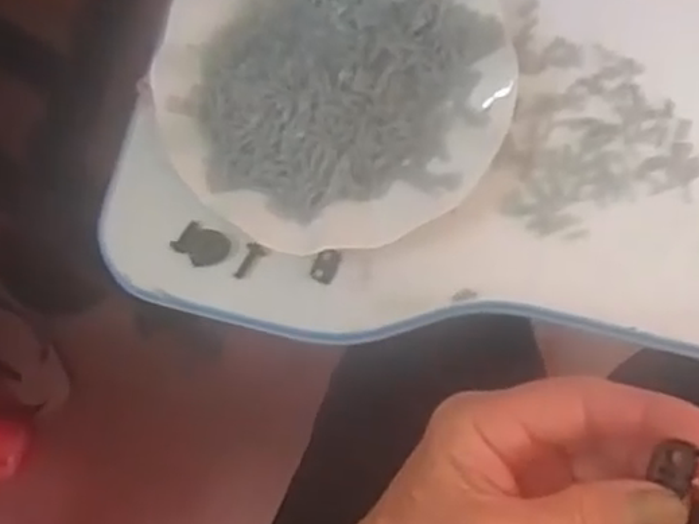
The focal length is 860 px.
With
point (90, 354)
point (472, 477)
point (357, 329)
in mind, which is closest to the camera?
point (472, 477)

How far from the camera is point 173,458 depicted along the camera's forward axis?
1.092 m

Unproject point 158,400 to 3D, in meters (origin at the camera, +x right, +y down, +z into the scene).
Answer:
(-0.242, 0.178, 1.084)

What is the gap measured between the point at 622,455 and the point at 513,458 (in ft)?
0.145

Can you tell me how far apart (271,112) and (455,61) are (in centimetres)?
10.2

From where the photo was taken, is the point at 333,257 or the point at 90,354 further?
the point at 90,354

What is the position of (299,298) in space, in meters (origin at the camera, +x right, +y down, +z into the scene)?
(-0.026, 0.020, 0.453)

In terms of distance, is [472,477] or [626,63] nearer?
[472,477]

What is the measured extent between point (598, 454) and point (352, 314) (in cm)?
17.1

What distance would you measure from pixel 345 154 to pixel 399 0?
3.39 inches

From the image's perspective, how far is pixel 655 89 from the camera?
0.467 m

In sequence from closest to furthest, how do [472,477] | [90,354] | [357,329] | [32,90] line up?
[472,477] < [357,329] < [32,90] < [90,354]

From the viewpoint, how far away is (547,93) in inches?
18.60

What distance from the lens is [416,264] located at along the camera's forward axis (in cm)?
45.4

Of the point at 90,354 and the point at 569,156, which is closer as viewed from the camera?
the point at 569,156

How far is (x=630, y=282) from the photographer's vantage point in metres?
0.442

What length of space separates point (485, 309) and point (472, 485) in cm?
16.9

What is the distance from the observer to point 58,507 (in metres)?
1.088

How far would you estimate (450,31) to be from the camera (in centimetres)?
46.3

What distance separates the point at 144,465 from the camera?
1.092 metres

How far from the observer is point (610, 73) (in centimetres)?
47.2

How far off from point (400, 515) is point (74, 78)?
0.545 metres

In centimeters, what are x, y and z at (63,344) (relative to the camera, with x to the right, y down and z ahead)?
(-35.4, 10.5, 107.1)
